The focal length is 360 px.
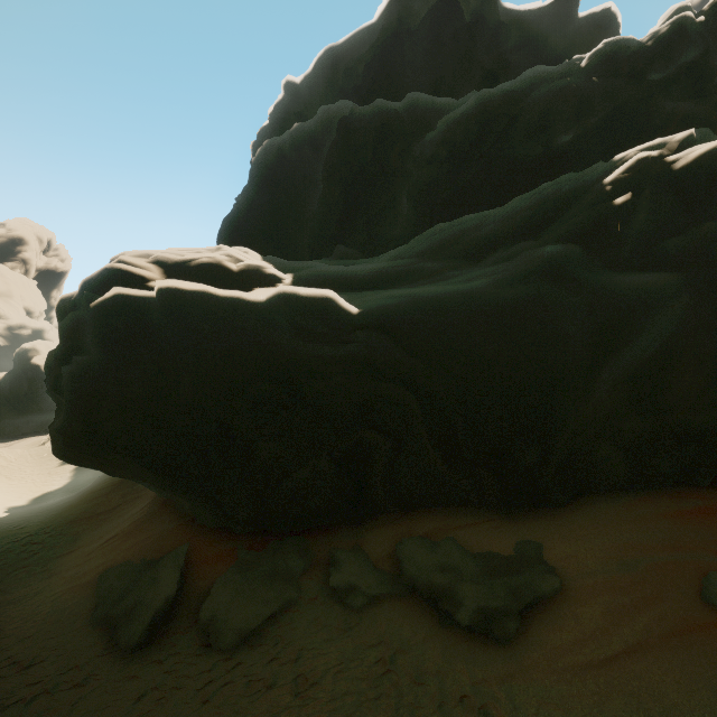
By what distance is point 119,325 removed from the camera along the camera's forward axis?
31.6 feet

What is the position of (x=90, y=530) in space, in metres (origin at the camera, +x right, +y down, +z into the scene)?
(-11.07, 7.09, 14.79)

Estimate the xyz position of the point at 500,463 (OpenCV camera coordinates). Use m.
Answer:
(3.57, 2.64, 9.03)

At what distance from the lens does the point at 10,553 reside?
14.1 metres

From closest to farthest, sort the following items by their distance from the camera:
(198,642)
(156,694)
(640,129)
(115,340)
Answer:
(156,694), (198,642), (115,340), (640,129)

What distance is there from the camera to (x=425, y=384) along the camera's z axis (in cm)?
922

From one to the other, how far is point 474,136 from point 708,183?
1511 centimetres

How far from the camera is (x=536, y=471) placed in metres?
8.75

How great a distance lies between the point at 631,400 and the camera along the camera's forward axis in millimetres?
8852

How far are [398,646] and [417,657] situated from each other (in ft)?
1.51

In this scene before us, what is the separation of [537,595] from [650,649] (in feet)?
5.89

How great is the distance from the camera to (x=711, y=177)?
9688mm

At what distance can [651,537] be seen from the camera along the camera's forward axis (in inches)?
304

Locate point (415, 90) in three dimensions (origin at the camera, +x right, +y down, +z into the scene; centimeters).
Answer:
(638, -3024, 4041)

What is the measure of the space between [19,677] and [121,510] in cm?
765

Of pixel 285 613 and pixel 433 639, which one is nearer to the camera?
pixel 433 639

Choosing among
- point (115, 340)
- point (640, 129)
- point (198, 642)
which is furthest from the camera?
point (640, 129)

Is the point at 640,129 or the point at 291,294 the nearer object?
the point at 291,294

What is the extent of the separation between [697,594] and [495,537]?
3.66 metres

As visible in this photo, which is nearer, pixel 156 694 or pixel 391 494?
pixel 156 694

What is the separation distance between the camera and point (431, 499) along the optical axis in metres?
10.4

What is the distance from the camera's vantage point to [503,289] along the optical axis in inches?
328

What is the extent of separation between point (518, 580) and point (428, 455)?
337 cm
